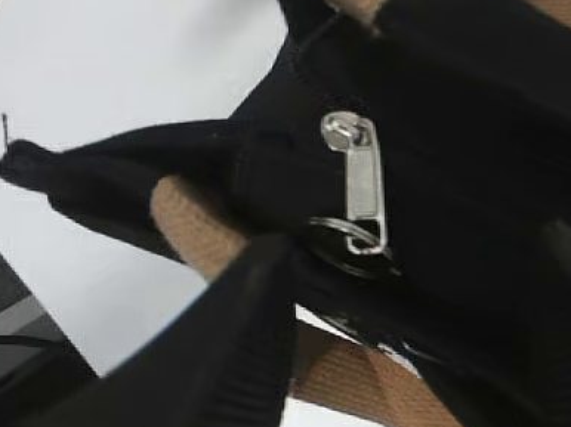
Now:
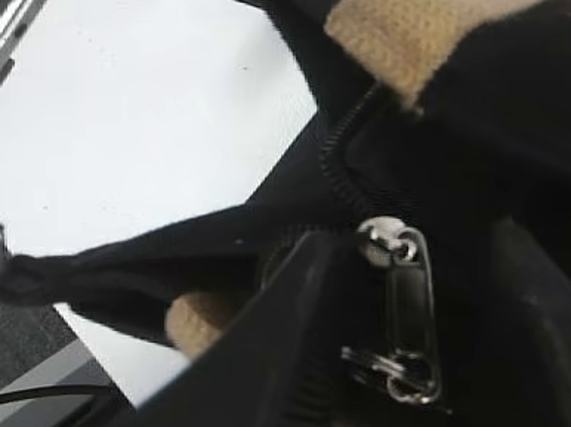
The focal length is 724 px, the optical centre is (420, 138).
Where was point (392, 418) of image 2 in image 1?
[341, 278]
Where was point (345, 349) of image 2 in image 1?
[313, 218]
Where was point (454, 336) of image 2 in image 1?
[395, 211]
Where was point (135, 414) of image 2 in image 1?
on the gripper
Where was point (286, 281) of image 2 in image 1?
on the gripper
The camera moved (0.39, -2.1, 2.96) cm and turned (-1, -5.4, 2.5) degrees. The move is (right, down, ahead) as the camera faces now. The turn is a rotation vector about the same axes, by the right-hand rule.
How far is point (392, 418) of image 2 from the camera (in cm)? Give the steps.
Match in image 1: (341, 278)
Lens distortion: small
Corrected for the turn = (341, 278) rotated by (1, 5.4, -2.5) degrees = (416, 266)
Parallax in y = 266 - 418 = -152 px
Pixels from centre = 266 - 138 = 128 px
Depth = (focal length * move down - pixels from centre * move ahead) / parallax = (724 * (-2.1) - 128 * 2.96) / (-152) = (-1520.4 - 378.88) / (-152) = -1899.28 / (-152) = 12.5 cm
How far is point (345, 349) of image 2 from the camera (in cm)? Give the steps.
Match in image 1: (313, 218)
Lens distortion: small
Corrected for the turn = (313, 218) rotated by (1, 5.4, -2.5) degrees = (385, 208)
Parallax in y = 208 - 349 = -141 px
Pixels from centre = 208 - 138 = 70 px
Depth = (focal length * move down - pixels from centre * move ahead) / parallax = (724 * (-2.1) - 70 * 2.96) / (-141) = (-1520.4 - 207.2) / (-141) = -1727.6 / (-141) = 12.3 cm
